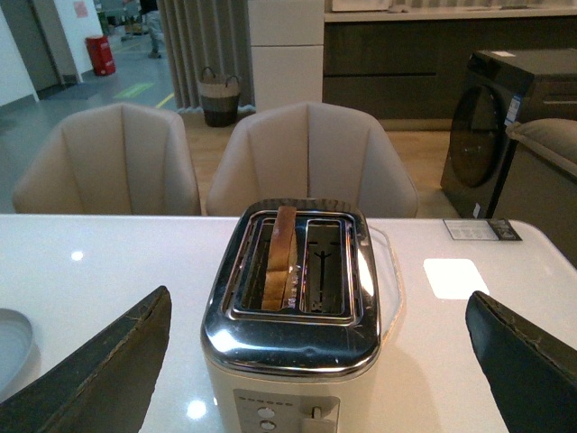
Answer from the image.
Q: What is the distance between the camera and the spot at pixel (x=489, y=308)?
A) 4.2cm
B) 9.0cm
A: B
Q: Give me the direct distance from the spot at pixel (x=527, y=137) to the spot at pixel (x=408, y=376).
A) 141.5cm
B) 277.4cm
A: A
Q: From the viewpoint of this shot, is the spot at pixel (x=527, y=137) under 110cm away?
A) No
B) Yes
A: A
